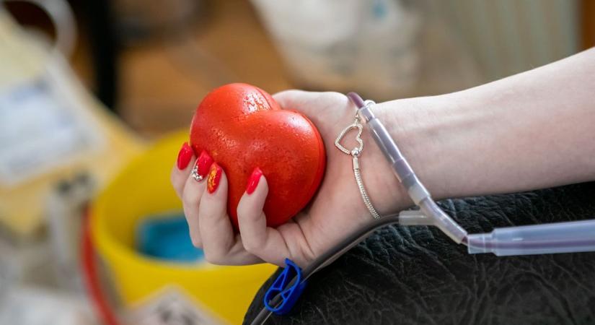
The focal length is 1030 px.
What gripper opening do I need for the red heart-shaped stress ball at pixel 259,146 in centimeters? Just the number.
7.1

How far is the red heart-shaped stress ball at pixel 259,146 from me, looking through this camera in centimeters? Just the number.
49.6

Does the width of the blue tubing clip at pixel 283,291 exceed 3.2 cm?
Nope

